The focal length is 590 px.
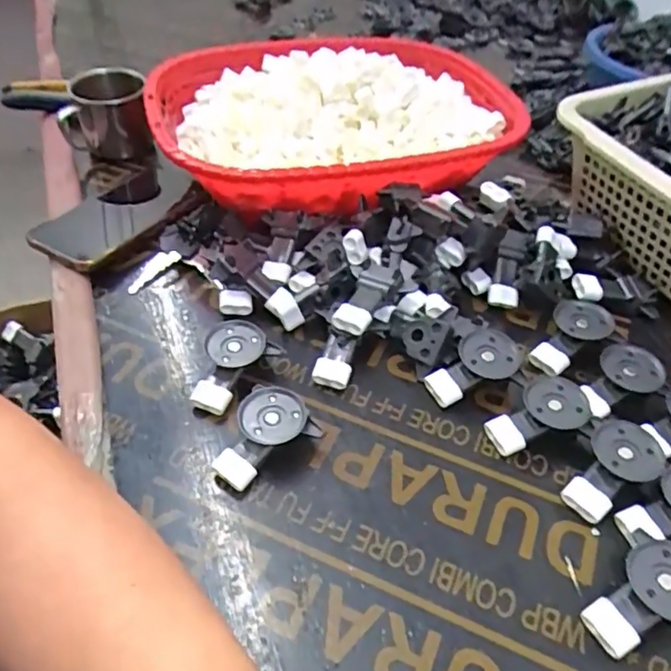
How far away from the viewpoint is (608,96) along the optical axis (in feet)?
1.76

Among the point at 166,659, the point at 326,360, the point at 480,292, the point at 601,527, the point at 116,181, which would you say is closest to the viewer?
the point at 166,659

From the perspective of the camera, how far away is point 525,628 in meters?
0.32

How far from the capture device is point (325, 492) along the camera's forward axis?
374 millimetres

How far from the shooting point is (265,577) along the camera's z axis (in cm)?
33.4

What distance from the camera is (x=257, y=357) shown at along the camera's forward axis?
0.42 meters

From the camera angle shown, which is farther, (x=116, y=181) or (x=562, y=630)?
(x=116, y=181)

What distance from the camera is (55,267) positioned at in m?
0.49

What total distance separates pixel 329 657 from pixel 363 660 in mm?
18

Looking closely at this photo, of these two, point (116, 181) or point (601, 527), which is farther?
point (116, 181)

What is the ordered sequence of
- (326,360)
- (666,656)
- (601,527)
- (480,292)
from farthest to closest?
(480,292) > (326,360) > (601,527) > (666,656)

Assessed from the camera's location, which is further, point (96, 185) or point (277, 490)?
point (96, 185)

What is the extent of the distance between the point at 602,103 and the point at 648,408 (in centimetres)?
28.1

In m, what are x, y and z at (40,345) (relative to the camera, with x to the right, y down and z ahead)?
(-0.358, 0.012, 0.716)

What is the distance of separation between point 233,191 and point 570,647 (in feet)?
1.28

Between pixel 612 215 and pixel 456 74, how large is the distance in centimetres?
24.2

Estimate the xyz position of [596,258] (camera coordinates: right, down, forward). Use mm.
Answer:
(232, -69, 525)

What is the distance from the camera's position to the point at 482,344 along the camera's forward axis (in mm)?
430

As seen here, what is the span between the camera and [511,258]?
0.49 metres

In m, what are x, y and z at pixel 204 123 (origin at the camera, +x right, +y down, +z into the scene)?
(-0.124, -0.200, 0.555)

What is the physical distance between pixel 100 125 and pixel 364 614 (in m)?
0.56

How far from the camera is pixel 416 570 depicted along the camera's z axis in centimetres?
34.2

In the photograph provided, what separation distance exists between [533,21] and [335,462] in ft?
2.91
